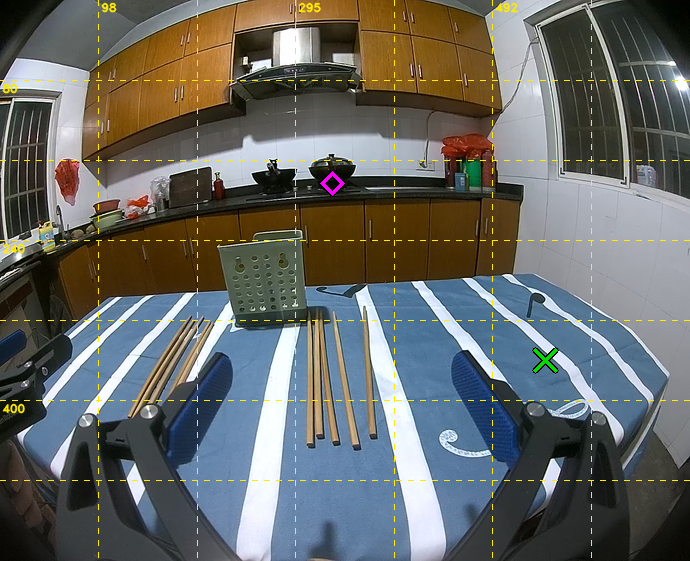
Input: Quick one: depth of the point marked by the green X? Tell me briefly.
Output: Somewhere near 29cm.
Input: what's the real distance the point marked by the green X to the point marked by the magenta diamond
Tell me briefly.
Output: Around 165cm, point to point.
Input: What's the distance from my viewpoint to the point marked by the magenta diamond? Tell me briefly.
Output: I'd estimate 170cm.
